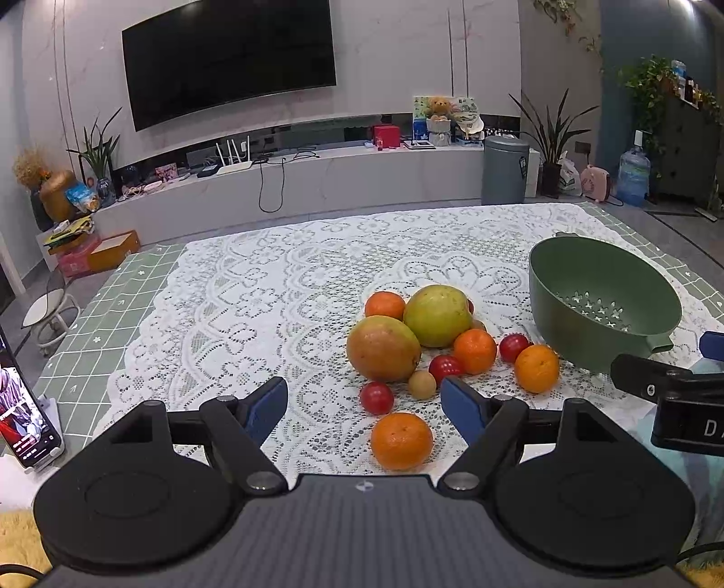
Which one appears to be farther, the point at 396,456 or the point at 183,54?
the point at 183,54

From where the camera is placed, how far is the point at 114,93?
1.34m

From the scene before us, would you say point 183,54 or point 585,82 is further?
point 585,82

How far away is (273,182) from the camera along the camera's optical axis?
5.543 ft

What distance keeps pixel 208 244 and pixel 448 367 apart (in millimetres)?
538

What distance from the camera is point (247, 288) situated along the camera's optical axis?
0.48 metres

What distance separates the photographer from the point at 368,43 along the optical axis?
149.9cm

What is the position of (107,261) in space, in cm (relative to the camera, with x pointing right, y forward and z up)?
(-149.4, 155.2, 24.0)

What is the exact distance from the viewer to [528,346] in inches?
12.42

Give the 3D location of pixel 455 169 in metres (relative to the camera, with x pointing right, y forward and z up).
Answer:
(0.523, 1.757, 0.748)

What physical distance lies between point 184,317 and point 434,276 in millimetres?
359

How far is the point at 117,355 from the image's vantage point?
37.0cm

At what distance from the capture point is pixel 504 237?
1.835ft

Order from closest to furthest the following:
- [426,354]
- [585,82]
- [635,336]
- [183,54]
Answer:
[635,336], [426,354], [183,54], [585,82]

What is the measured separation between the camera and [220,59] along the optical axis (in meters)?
1.37

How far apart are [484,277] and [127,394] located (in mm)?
494

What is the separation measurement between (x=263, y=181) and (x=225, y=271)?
52.18 inches
